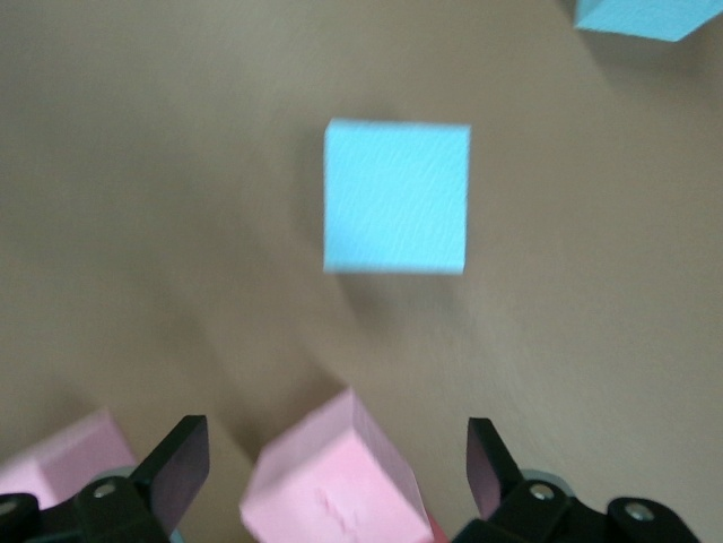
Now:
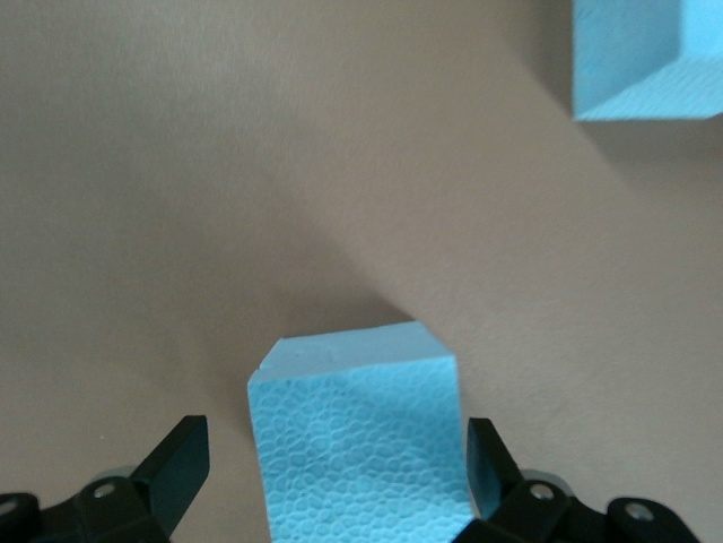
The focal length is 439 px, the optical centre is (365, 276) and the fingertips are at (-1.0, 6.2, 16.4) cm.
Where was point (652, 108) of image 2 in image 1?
[631, 22]
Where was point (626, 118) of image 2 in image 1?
[613, 31]
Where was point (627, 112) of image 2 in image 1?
[613, 25]
